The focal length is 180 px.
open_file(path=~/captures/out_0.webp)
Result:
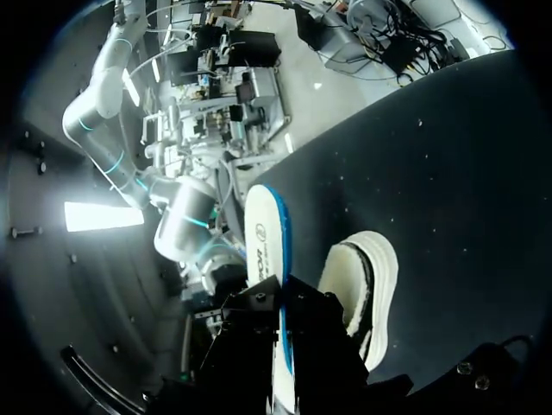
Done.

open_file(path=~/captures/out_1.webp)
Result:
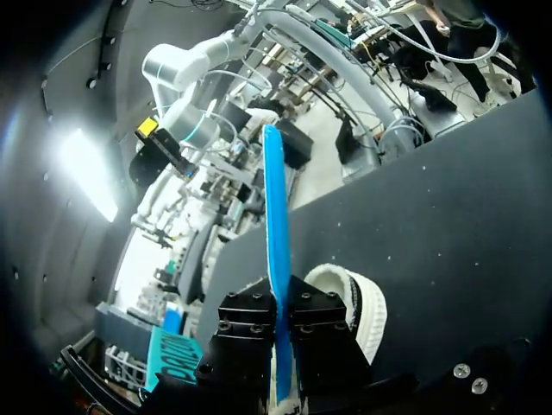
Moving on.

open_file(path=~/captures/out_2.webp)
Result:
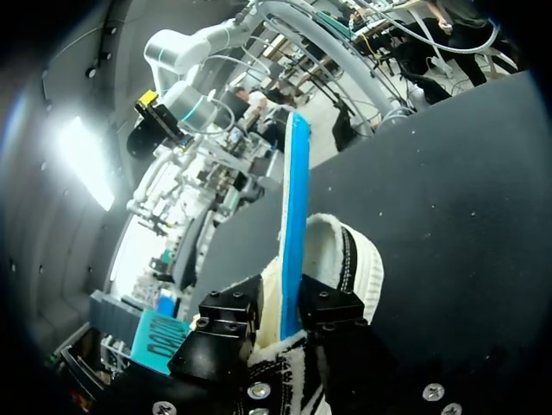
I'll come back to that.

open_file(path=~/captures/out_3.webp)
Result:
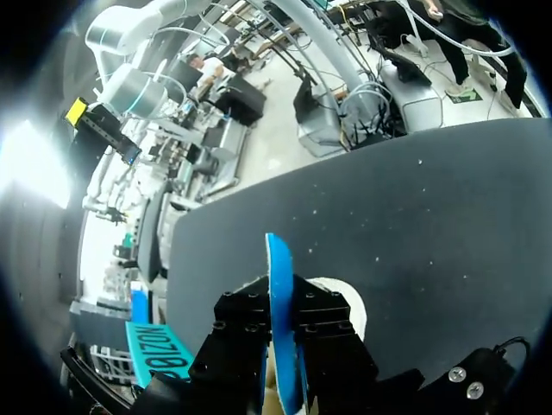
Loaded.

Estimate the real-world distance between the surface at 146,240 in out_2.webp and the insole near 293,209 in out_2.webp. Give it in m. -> 5.34 metres.
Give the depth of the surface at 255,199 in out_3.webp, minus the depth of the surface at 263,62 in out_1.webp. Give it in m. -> -3.44 metres.
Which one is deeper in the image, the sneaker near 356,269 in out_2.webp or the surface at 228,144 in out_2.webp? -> The surface at 228,144 in out_2.webp.
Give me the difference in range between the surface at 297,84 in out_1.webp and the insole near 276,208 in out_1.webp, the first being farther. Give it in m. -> 3.23 metres.
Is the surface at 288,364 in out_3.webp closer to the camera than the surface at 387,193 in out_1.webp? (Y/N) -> Y.
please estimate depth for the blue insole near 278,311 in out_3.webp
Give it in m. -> 0.08 metres.
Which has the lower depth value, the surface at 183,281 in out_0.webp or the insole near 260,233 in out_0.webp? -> The insole near 260,233 in out_0.webp.
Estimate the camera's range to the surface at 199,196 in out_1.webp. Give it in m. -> 3.27 metres.
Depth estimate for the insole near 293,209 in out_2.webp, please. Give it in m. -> 0.09 metres.
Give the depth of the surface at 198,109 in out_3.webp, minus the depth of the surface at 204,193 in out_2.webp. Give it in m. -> -1.75 metres.
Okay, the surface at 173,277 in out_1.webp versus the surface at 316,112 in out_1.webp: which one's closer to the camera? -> The surface at 316,112 in out_1.webp.
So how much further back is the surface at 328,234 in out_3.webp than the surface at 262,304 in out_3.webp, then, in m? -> 0.10 metres.
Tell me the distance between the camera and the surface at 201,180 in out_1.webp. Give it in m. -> 3.35 metres.
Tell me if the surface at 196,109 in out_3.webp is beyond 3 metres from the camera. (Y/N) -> N.
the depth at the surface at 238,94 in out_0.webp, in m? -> 1.52 metres.
